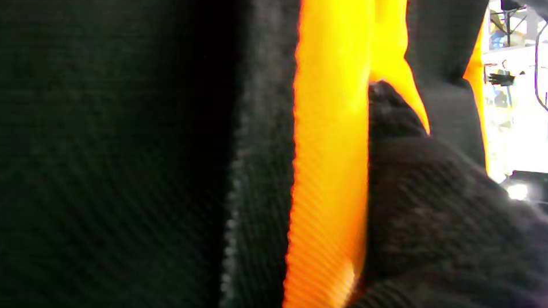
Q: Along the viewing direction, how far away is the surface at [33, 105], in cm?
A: 6 centimeters
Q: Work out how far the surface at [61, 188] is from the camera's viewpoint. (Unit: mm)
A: 65 millimeters
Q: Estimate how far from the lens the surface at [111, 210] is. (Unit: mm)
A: 69 millimeters
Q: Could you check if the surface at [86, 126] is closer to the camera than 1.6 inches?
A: no
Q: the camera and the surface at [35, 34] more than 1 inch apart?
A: yes
